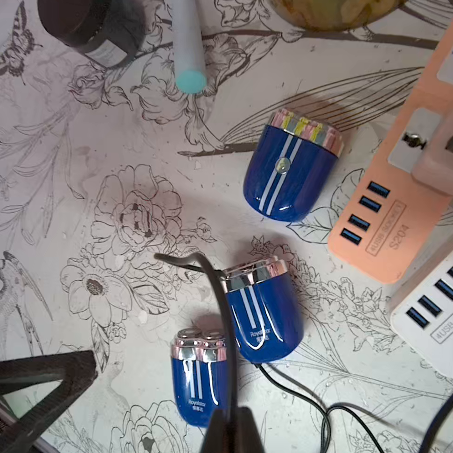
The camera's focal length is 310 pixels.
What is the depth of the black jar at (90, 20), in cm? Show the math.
Physical span ≈ 8.5 cm
Edges: (40, 20), (142, 20)
Apparent span = 142 − 40 = 102 px
Depth = focal length × physical span / apparent span = 310 × 8.5 / 102 = 25.8 cm
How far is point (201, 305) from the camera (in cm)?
28.1
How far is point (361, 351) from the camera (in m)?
0.229
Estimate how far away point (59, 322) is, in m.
0.351
